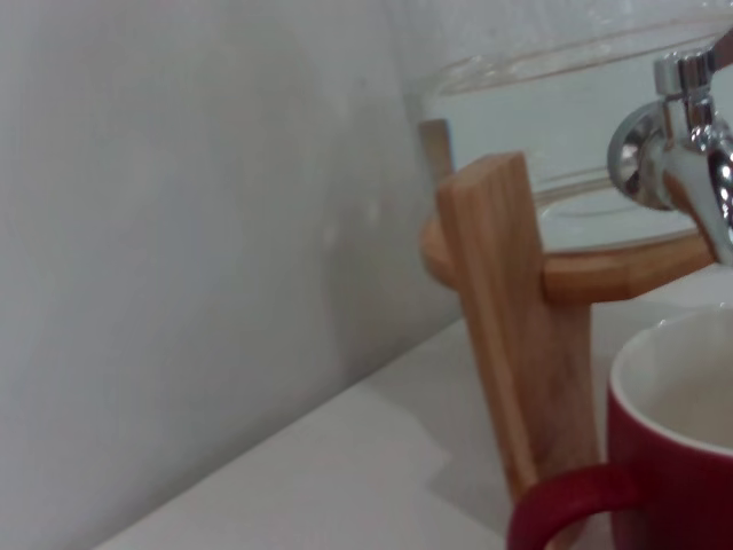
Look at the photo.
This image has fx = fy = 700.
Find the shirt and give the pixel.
shirt not visible
Locate a faucet and estimate the distance from the camera (centimetres).
(687, 160), 19.0 centimeters
